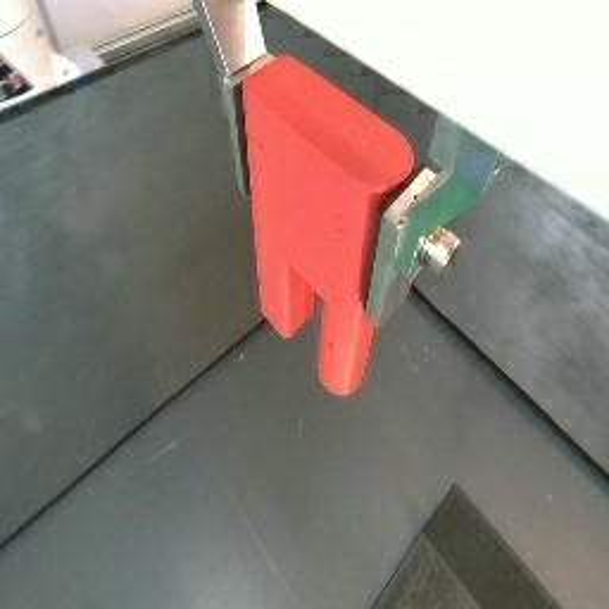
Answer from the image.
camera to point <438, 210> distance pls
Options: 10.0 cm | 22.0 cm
10.0 cm
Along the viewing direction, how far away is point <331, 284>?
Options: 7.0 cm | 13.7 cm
13.7 cm
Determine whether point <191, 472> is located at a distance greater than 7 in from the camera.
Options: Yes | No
Yes
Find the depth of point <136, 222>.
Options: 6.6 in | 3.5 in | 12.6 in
12.6 in
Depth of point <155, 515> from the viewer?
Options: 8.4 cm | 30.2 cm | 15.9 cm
30.2 cm
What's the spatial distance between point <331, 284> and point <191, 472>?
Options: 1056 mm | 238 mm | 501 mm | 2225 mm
238 mm
